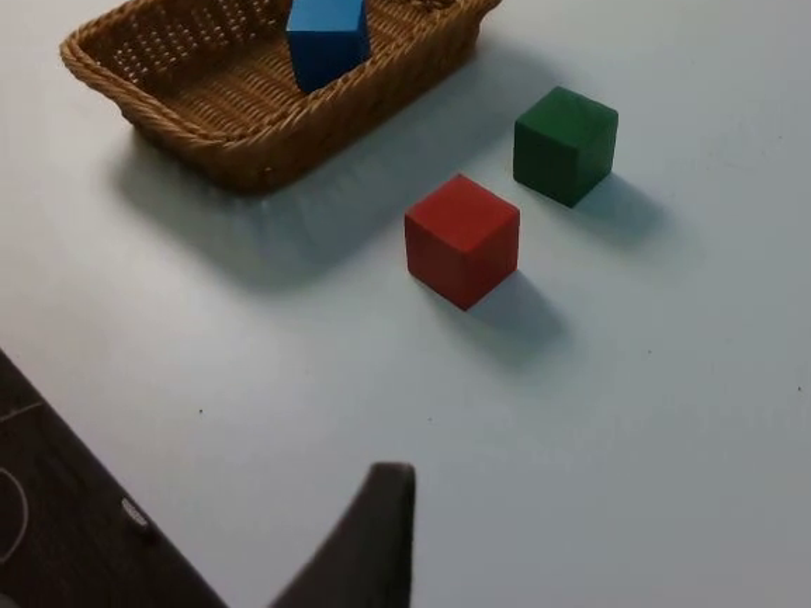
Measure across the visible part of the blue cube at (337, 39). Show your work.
Physical size ≈ 5.6 cm
Opposite edges: (288, 45), (367, 36)
Size in pixels = √((367 - 288)² + (45 - 36)²) = 80 px
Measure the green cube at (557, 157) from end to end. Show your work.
Physical size ≈ 6.8 cm
Opposite edges: (542, 193), (585, 97)
Size in pixels = √((585 - 542)² + (193 - 97)²) = 105 px
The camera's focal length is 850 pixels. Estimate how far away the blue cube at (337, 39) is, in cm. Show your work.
Depth = focal length × physical size / size in pixels = 850 × 5.6 / 80 = 59.5 cm
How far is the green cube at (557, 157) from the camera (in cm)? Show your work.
Depth = focal length × physical size / size in pixels = 850 × 6.8 / 105 = 55.0 cm
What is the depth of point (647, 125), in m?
0.628
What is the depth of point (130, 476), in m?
0.440
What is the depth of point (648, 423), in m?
0.457
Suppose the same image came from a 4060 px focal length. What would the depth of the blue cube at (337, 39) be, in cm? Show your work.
Depth = focal length × physical size / size in pixels = 4060 × 5.6 / 80 = 284.2 cm
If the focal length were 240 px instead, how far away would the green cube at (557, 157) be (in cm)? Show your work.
Depth = focal length × physical size / size in pixels = 240 × 6.8 / 105 = 15.5 cm
